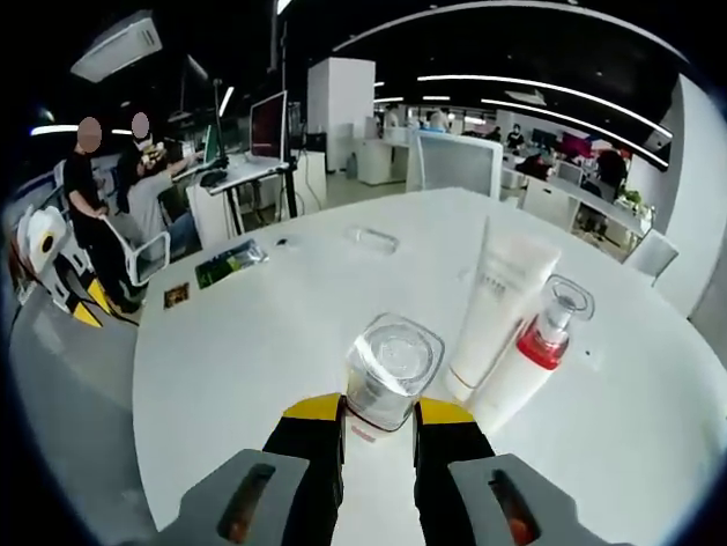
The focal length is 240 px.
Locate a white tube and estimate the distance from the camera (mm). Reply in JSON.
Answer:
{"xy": [502, 299], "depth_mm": 150}

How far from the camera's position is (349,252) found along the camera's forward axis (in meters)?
0.478

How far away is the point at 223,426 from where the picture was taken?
19.0 cm

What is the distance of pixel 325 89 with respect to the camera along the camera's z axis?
135.49 inches

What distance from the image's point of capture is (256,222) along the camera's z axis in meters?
2.408

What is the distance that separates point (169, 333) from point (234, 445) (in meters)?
0.229

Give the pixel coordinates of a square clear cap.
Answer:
(392, 370)

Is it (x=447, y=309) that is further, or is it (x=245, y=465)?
(x=447, y=309)

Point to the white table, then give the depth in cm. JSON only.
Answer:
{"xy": [246, 342], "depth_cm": 28.9}

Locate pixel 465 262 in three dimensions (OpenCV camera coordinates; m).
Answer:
(0.197, -0.023, 0.447)

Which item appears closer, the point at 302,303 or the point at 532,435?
the point at 532,435

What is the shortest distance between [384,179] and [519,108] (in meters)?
3.670

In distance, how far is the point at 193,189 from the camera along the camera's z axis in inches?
52.89

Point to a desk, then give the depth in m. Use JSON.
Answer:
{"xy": [249, 171], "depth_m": 0.673}

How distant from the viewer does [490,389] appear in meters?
0.166

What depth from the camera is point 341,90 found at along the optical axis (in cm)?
351.3

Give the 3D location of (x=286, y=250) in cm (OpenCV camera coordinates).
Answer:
(-16.1, -4.8, 48.9)

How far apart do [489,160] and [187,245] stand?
1.911 meters

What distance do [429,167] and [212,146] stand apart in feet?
4.147

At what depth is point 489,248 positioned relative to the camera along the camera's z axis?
153 mm
